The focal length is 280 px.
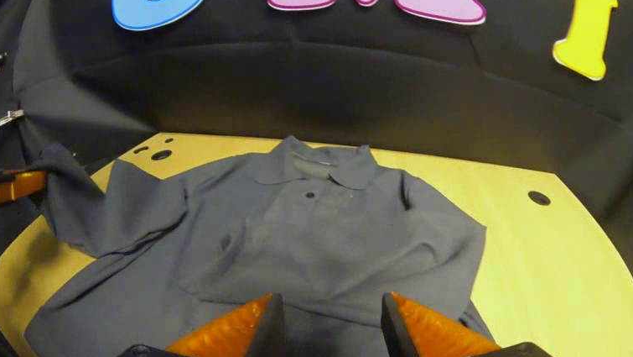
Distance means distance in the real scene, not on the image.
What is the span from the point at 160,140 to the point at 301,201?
1.612ft

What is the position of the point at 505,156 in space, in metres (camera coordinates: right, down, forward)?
(0.421, -0.058, 0.496)

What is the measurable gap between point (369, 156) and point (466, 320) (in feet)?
1.270

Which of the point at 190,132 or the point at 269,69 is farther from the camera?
the point at 190,132

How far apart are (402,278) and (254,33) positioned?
492mm

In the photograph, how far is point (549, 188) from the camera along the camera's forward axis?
42.8 cm

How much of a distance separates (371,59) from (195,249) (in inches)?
17.00

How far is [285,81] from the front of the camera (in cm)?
48.7

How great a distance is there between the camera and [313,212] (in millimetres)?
388

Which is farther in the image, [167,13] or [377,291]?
[167,13]

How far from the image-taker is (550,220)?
341mm

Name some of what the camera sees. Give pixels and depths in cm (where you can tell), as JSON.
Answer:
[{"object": "grey polo shirt", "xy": [309, 236], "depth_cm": 33.0}, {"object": "raised sleeve", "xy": [79, 207]}, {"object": "yellow table", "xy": [544, 270], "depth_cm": 25.2}]

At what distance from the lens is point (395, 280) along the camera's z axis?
0.815 feet

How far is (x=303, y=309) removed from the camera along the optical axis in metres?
0.232

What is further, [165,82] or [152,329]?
[165,82]

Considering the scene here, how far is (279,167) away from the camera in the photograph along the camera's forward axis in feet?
1.639

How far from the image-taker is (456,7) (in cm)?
30.5

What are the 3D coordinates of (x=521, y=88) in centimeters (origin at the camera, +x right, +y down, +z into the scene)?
(38.2, -19.6, 37.4)
